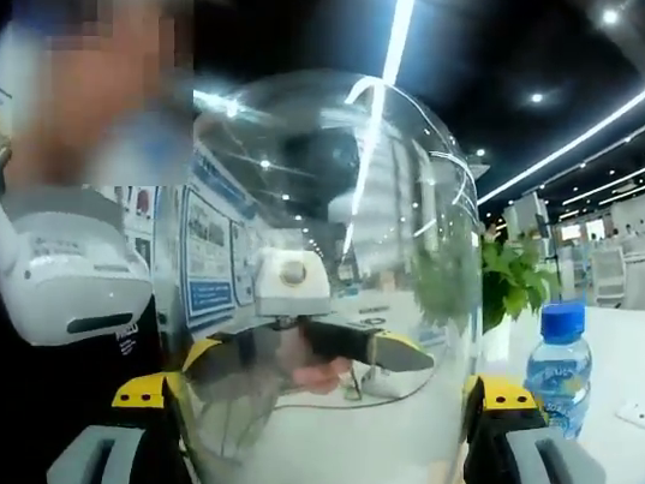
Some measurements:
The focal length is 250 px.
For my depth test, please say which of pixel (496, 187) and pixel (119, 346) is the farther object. pixel (496, 187)
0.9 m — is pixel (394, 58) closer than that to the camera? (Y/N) N
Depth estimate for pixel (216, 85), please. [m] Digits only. 2.07
